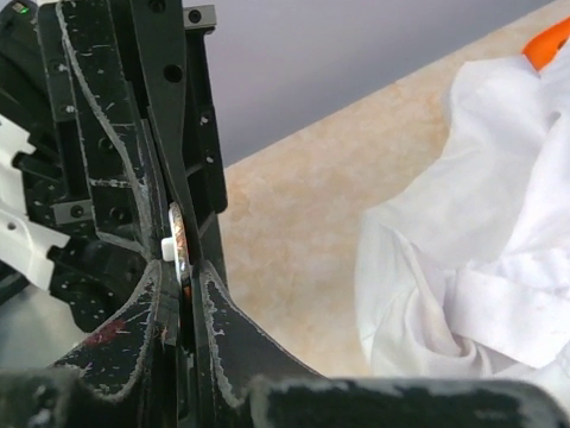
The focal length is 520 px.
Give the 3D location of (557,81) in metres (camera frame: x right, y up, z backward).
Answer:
(0.220, 0.109, -0.457)

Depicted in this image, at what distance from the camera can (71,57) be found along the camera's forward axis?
190mm

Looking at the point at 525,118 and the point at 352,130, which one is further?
the point at 352,130

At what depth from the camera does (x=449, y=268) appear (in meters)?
0.423

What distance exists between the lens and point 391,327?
36.3 cm

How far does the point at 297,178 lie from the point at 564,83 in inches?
10.79

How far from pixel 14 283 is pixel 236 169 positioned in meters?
0.353

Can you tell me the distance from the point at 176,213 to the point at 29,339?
551mm

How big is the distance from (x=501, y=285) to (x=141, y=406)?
34.3 cm

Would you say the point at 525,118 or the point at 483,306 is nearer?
the point at 483,306

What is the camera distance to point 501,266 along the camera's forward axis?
392mm

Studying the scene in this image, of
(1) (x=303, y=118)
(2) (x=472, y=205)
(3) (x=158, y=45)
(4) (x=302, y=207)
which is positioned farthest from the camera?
(1) (x=303, y=118)

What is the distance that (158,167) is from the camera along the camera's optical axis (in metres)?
0.167

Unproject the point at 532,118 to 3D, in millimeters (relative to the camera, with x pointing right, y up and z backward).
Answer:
(203, 80, -462)

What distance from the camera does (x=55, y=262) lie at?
39.3cm

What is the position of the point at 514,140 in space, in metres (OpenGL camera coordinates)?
(0.187, 0.061, -0.457)

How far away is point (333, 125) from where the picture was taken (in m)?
0.661

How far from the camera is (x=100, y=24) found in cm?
19.5

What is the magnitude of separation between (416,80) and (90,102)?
1.760 ft

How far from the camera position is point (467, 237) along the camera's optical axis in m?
0.435

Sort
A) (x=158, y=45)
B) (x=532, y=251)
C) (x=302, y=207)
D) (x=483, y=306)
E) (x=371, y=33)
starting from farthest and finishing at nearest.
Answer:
(x=371, y=33)
(x=302, y=207)
(x=532, y=251)
(x=483, y=306)
(x=158, y=45)

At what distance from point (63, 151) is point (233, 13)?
478 millimetres
